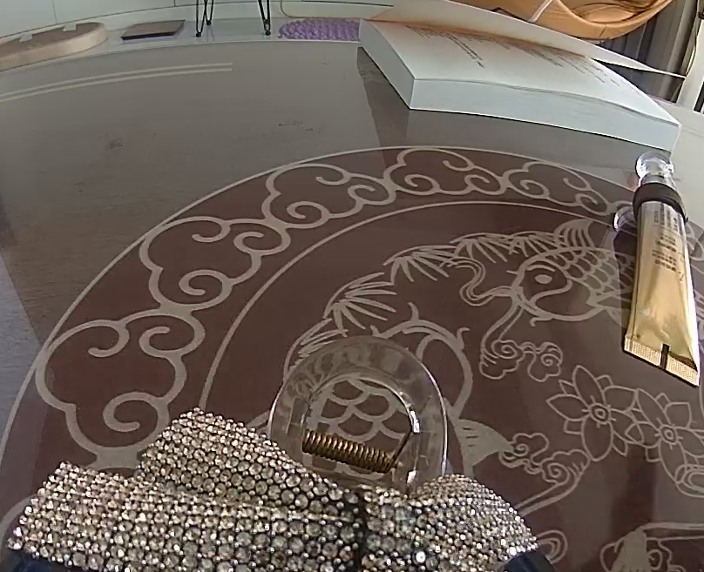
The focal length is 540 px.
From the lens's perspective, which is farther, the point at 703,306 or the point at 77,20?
the point at 77,20

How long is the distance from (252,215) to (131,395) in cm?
9.3

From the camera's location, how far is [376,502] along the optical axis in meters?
0.074

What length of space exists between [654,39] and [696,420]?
8.649 feet

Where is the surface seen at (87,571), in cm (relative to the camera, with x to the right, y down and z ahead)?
(-3.6, 3.8, 5.9)

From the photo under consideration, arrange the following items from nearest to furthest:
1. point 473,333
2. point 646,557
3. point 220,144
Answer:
point 646,557, point 473,333, point 220,144

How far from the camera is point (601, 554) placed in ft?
0.385

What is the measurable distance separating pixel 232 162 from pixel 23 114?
17.0 cm

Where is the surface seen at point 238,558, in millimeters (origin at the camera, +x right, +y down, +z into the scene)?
(-15, 36, 64)

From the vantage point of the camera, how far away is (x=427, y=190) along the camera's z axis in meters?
0.234

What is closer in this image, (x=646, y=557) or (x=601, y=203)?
(x=646, y=557)

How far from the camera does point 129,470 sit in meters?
0.120

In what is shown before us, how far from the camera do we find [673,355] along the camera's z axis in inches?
6.84

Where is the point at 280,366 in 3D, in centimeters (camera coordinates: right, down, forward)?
(-2.0, 2.3, 15.1)

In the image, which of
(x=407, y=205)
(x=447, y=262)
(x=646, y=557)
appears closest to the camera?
(x=646, y=557)

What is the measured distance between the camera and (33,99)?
0.307m

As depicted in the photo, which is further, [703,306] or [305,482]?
[703,306]

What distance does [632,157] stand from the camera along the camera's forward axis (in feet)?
1.033

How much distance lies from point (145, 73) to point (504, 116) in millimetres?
234

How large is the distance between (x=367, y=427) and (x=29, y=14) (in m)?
2.954

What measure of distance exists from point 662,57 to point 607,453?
2628mm

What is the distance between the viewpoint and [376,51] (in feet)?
1.179

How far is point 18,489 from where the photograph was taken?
11.1 centimetres
